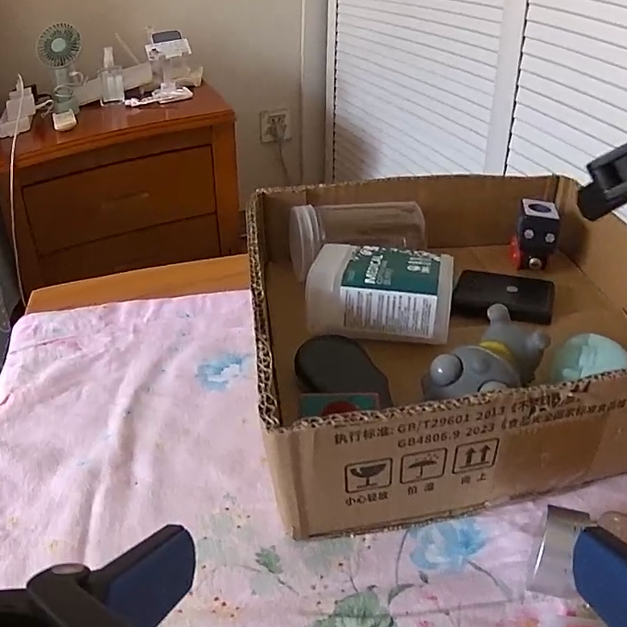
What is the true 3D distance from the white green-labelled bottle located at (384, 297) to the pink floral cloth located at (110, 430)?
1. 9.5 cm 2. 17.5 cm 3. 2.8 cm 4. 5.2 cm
2. 17.5 cm
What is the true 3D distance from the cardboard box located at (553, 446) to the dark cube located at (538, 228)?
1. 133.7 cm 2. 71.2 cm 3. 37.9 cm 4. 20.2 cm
4. 20.2 cm
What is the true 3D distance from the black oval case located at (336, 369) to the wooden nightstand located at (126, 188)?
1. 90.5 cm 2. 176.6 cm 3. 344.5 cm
1. 90.5 cm
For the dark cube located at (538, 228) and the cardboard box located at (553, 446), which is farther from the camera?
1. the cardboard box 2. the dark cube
2. the dark cube
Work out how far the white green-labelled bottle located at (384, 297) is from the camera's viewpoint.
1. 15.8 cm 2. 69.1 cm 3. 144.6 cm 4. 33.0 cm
4. 33.0 cm
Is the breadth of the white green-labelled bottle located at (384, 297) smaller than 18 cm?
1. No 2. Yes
2. Yes
